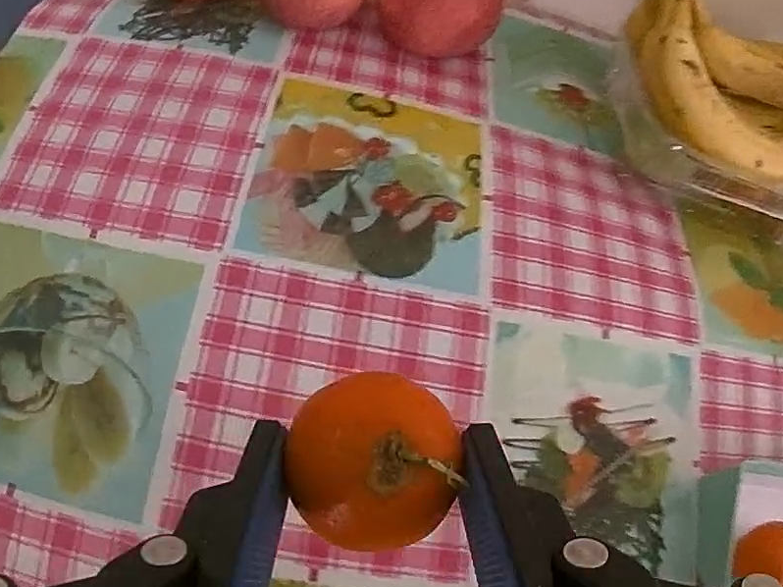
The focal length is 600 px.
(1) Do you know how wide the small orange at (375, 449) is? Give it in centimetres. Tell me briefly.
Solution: 3.2 cm or so.
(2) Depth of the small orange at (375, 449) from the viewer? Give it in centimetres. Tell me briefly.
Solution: Somewhere near 10.2 cm.
